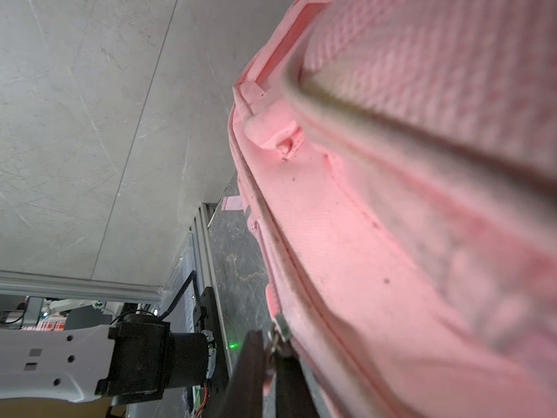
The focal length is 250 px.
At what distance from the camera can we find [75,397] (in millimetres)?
263

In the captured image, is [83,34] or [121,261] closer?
[83,34]

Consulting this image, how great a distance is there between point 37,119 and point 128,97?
14.6 cm

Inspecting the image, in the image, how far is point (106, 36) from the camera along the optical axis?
0.365 metres

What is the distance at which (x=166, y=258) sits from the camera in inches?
25.44

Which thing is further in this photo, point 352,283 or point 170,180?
point 170,180

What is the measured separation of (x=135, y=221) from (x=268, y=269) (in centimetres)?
58.2

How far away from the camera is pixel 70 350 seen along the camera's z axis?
0.909 ft

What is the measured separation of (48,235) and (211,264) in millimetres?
360

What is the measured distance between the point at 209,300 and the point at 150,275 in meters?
0.321

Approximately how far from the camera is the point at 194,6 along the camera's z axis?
382mm

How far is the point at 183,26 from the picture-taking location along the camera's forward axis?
391mm

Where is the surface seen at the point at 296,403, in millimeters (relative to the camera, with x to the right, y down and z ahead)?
(4, 44, 62)

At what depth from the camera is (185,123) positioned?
1.548ft

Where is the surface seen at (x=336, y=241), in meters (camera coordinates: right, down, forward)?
(0.016, 0.008, 0.070)

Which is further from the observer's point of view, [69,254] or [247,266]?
[69,254]

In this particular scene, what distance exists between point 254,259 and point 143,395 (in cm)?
20.6

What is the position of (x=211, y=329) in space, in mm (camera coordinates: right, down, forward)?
(-109, 179, 401)

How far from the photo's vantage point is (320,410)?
12.0 centimetres

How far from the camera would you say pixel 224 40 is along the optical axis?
0.418 meters

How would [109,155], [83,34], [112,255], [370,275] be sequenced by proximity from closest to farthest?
[370,275] < [83,34] < [109,155] < [112,255]

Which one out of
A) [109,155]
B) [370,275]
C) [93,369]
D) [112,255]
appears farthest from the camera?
[112,255]

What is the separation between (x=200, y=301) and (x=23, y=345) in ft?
0.788
